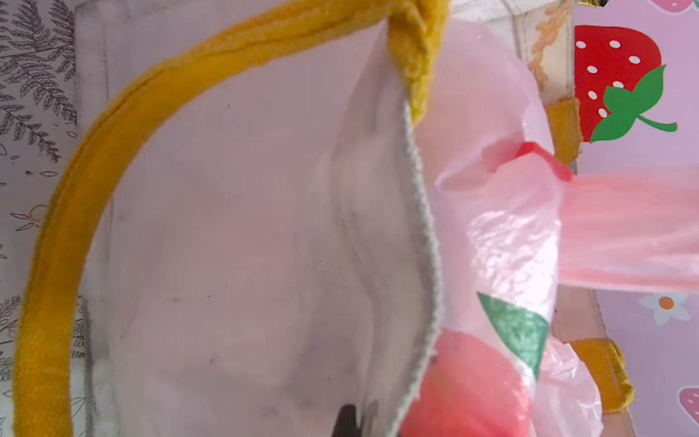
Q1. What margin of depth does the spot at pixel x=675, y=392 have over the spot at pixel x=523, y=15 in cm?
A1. 44.4 cm

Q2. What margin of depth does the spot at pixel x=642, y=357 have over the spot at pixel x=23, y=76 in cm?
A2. 44.7 cm

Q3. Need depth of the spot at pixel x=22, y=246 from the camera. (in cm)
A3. 20.9 cm

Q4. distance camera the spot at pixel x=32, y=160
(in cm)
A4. 21.4 cm

